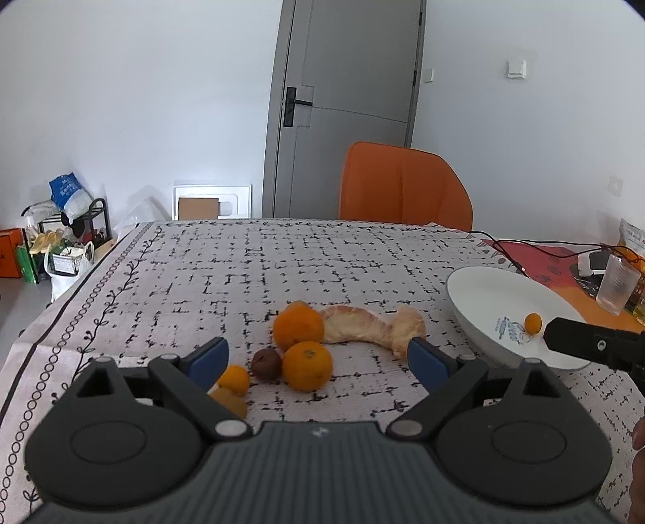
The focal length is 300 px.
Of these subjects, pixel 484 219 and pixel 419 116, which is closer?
pixel 484 219

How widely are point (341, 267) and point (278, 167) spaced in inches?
55.08

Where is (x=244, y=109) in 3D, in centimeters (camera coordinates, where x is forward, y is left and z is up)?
(144.8, 41.7, 88.6)

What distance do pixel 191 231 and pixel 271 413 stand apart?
1.183 feet

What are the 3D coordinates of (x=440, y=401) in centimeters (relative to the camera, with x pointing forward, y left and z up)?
(6.9, -3.2, -3.4)

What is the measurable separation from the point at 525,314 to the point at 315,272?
285 mm

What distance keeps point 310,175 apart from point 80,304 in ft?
5.18

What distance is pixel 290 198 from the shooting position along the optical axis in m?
1.74

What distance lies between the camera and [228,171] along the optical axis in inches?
62.80

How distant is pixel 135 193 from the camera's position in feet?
4.95

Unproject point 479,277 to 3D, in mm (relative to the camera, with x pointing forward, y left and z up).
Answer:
(354, -208, -10)

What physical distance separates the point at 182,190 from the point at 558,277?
68.78 inches

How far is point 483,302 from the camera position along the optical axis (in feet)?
1.10

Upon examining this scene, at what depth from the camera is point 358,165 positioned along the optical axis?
0.77 m

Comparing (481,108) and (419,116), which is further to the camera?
(419,116)

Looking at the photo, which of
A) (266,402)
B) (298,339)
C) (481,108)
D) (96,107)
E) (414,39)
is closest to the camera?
(266,402)

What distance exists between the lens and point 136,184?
1485mm

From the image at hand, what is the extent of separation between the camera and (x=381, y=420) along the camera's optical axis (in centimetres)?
19.3

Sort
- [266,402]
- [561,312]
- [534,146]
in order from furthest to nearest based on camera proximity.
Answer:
[534,146], [561,312], [266,402]

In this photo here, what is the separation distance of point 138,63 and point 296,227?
1.59 metres

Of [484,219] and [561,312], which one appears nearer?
[561,312]

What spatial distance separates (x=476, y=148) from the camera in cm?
116.3

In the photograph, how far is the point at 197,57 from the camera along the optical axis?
1237 millimetres
